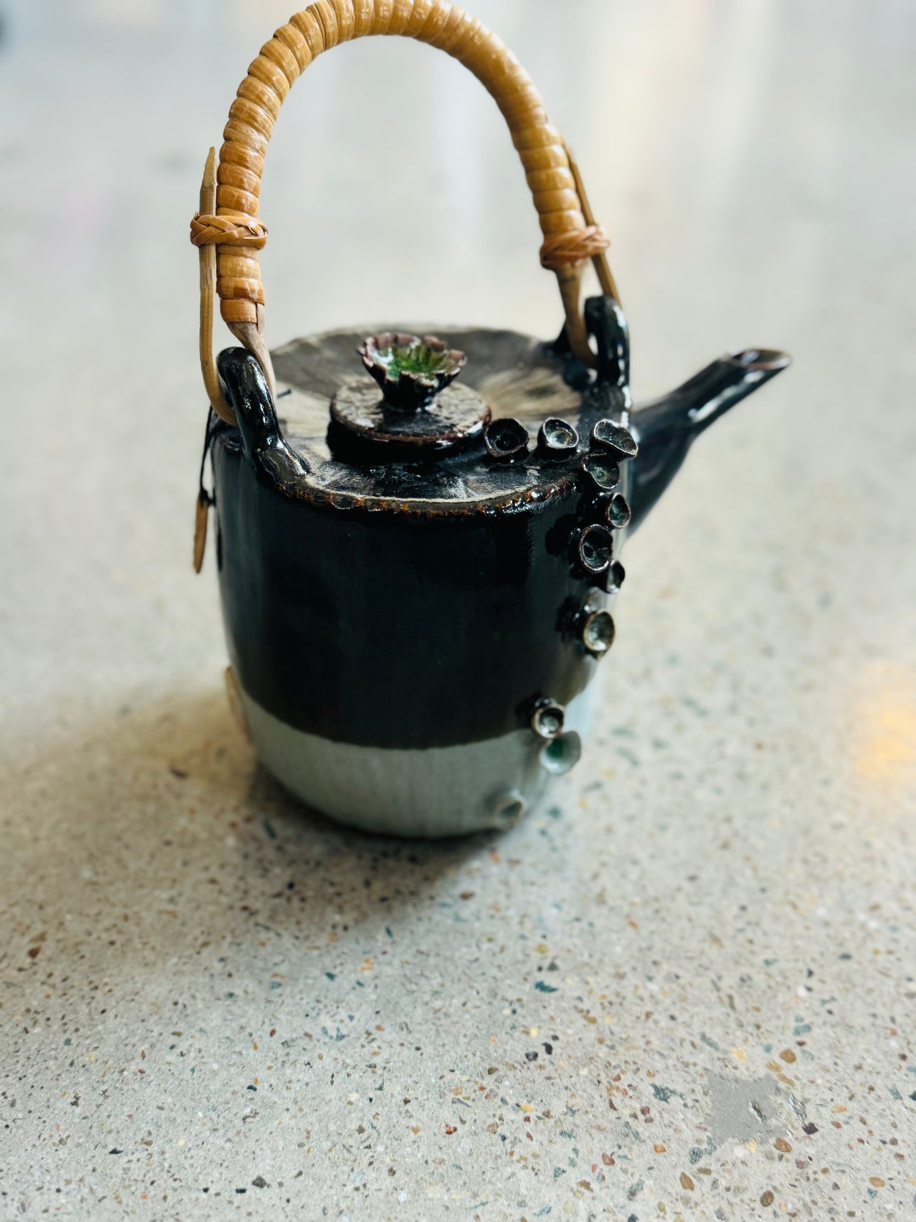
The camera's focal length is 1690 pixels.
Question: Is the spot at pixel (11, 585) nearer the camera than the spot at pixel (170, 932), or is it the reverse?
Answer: The spot at pixel (170, 932) is nearer the lens.

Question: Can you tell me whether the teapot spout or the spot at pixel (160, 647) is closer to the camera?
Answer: That would be the teapot spout.

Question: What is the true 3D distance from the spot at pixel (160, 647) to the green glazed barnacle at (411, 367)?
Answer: It's about 0.213 meters.

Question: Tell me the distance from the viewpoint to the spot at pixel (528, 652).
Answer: It's roughly 0.550 meters from the lens.

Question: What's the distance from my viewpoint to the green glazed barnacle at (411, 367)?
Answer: That's 0.560 meters.

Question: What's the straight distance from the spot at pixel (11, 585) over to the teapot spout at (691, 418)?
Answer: Approximately 0.323 meters.

